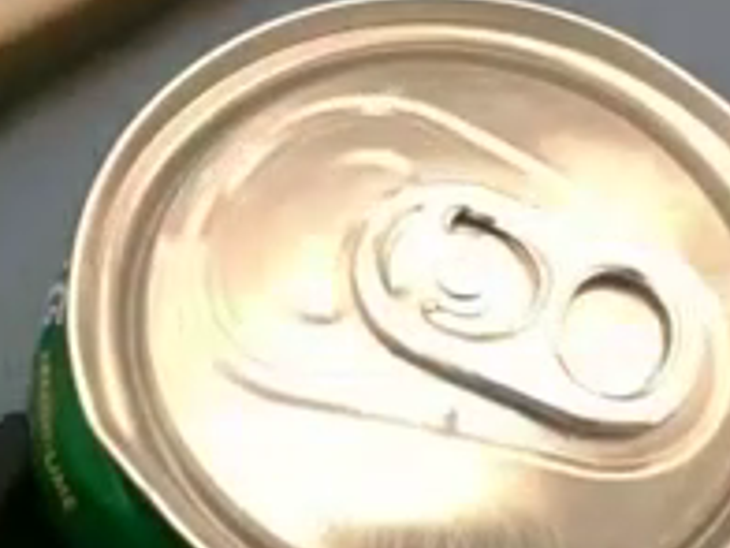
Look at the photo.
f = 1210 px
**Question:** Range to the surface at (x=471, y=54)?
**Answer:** 9.9 cm

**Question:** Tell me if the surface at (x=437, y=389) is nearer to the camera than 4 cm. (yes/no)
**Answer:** No

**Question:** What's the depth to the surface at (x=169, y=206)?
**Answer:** 8.8 cm

